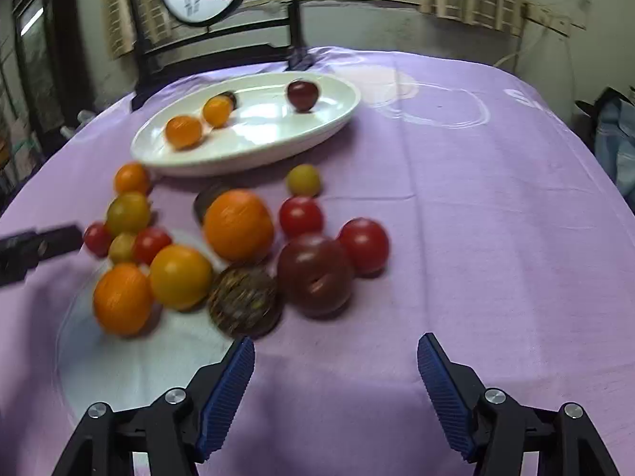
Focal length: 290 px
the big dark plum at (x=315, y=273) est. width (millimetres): 37
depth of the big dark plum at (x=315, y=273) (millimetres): 136
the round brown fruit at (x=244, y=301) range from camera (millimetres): 141
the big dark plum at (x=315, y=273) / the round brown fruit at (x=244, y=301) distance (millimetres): 40
